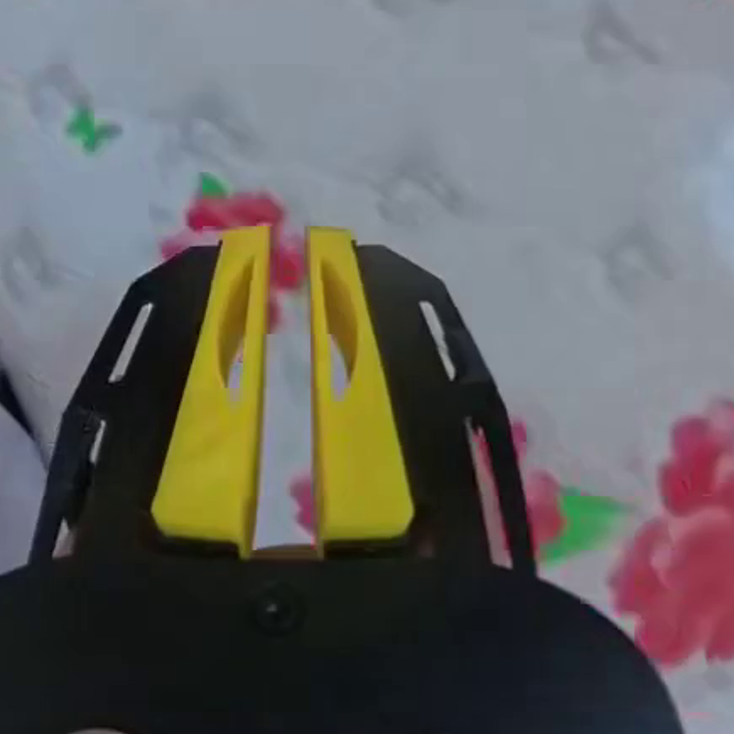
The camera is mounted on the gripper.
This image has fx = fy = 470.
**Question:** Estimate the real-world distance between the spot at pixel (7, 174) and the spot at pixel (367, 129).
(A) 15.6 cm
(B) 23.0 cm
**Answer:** (B)

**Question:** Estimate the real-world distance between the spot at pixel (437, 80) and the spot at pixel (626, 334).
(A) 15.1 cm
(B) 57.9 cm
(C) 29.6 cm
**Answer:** (A)

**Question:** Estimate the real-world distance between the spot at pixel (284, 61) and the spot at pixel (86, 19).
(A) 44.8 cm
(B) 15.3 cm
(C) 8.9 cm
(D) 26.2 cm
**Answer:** (B)

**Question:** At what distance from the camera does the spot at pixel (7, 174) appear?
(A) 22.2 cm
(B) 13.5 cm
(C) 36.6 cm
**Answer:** (A)

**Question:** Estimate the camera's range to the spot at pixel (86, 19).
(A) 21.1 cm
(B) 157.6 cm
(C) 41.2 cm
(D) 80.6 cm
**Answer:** (A)

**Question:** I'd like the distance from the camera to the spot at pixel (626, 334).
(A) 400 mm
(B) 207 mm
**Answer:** (B)

